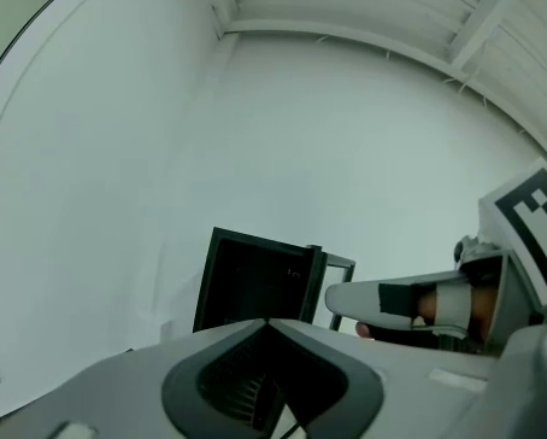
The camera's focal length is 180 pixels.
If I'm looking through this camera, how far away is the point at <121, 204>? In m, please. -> About 0.76 m from the camera.
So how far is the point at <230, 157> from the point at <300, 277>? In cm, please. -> Best guess: 82 cm.
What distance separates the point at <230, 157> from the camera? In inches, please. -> Somewhere near 42 in.
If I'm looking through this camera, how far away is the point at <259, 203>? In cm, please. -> Roughly 101 cm from the viewpoint.
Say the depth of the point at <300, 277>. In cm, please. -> Somewhere near 60 cm.
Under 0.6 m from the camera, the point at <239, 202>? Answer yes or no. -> no
